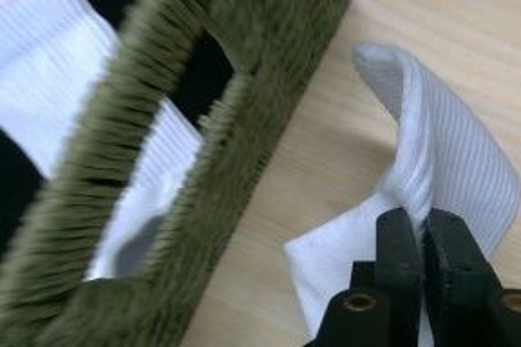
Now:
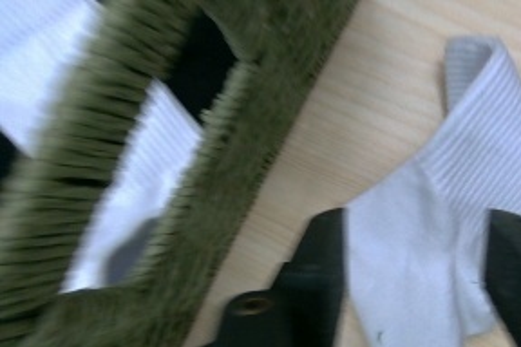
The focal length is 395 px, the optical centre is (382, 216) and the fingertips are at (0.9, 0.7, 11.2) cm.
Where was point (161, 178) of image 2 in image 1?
[162, 179]
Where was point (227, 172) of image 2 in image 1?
[225, 173]
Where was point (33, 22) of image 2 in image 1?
[39, 34]
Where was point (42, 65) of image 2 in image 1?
[49, 76]
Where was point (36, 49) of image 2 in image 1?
[42, 60]
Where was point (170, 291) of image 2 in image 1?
[174, 284]
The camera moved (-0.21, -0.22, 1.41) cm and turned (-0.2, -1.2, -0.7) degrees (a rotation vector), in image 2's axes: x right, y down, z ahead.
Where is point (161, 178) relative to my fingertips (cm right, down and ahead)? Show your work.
Same point in image 1: (162, 179)
Lens distortion: small
Corrected for the turn = (162, 179) rotated by (0.2, 1.2, 0.7) degrees = (173, 175)
Disparity in x = 173 - 161 = 12 px
Pixels from centre = 173 - 382 = -209 px
Depth = (focal length · move right - pixels from centre · move ahead) / disparity = (395 · (-0.21) - (-209) · 1.41) / 12 = (-82.95 - (-294.69)) / 12 = 211.74 / 12 = 17.6 cm
Right of the camera = (x - centre x) · depth / focal length = (161 - 382) · 17.6 / 395 = -9.8 cm
Down from the camera = (y - centre y) · depth / focal length = (178 - 216) · 17.6 / 395 = -1.7 cm
From the fingertips = (right, down, depth) - fingertips = (-9.8, -1.7, 17.6) - (0.9, 0.7, 11.2) = (-10.7, -2.4, 6.4) cm
Between the fingers? no
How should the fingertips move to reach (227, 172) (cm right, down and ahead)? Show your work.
Same point in image 1: (225, 173)
Lens distortion: small
Corrected for the turn = (225, 173) rotated by (0.2, 1.2, 0.7) degrees = (235, 170)
Disparity in x = 235 - 227 = 8 px, too small to triangulate
Depth ≈ 14.3 cm
Right of the camera = (x - centre x) · depth / focal length = (227 - 382) · 14.3 / 395 = -5.6 cm
Down from the camera = (y - centre y) · depth / focal length = (172 - 216) · 14.3 / 395 = -1.6 cm
From the fingertips = (right, down, depth) - fingertips = (-5.6, -1.6, 14.3) - (0.9, 0.7, 11.2) = (-6.5, -2.3, 3.1) cm
Between the fingers? no
